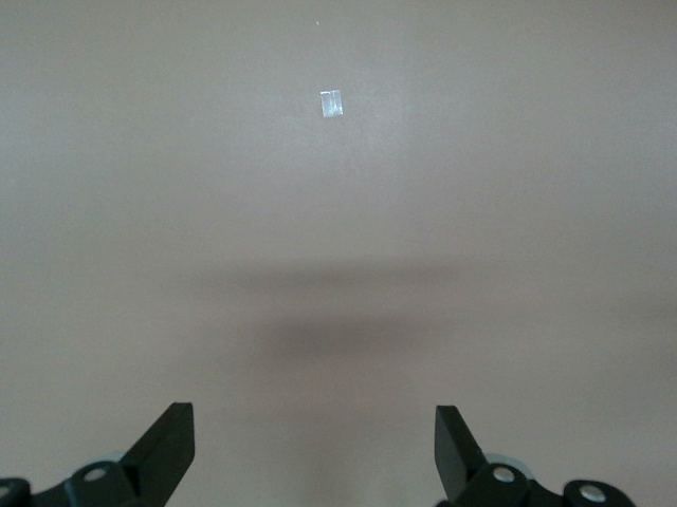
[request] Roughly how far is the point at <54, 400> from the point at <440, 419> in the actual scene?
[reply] Going straight from the point at <54, 400> to the point at <440, 419> covers 25.8 inches.
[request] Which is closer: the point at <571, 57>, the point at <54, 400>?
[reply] Weighing the point at <571, 57> against the point at <54, 400> for camera distance, the nearer is the point at <571, 57>.
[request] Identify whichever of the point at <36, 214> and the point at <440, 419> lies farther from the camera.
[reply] Given the point at <36, 214> and the point at <440, 419>, the farther one from the lens is the point at <36, 214>.
